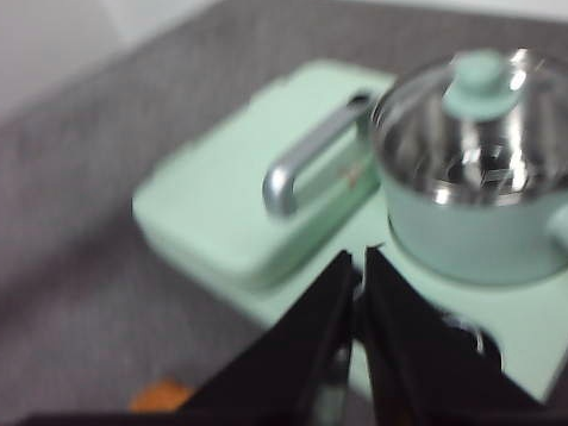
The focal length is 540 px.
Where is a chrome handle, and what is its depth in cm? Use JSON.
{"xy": [284, 170], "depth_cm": 39.3}
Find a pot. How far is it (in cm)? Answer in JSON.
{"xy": [487, 141], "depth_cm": 41.4}
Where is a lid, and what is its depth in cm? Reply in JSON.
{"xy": [443, 127], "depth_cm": 41.9}
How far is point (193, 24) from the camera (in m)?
0.977
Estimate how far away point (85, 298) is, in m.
0.499
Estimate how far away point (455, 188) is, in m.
0.320
